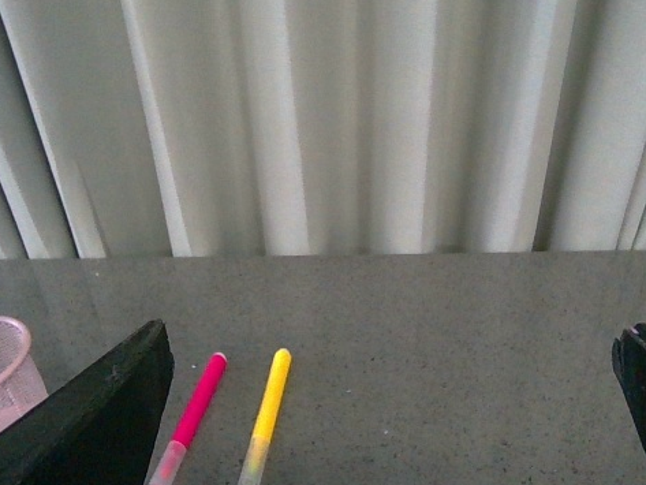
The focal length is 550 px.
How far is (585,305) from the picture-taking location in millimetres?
563

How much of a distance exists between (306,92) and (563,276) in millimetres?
353

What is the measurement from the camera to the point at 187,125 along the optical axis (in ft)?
1.970

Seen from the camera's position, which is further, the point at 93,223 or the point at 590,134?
the point at 93,223

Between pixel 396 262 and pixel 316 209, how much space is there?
11.6cm

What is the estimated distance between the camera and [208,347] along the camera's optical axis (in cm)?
53.1

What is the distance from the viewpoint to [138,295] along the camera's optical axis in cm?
61.1

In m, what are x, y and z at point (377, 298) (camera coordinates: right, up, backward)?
(0.059, -0.060, -0.590)

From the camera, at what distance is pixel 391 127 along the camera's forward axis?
601 millimetres

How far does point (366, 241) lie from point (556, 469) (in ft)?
1.279

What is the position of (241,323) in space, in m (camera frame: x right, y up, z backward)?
(-0.083, -0.082, -0.562)

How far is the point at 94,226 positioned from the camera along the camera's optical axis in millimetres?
665

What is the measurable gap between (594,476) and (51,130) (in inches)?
23.36

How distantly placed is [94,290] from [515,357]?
45.6 cm

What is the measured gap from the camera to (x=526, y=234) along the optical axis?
657 millimetres

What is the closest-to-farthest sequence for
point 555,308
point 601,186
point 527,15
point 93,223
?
point 527,15
point 555,308
point 601,186
point 93,223

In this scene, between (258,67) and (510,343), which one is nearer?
(510,343)

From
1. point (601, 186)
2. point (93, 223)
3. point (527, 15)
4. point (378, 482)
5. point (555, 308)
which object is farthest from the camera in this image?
point (93, 223)

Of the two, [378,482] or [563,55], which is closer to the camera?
[378,482]

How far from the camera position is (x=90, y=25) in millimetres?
571

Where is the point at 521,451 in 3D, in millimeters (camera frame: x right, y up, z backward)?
(151, -159, -416)

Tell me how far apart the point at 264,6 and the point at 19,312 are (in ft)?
1.361

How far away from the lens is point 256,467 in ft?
1.345
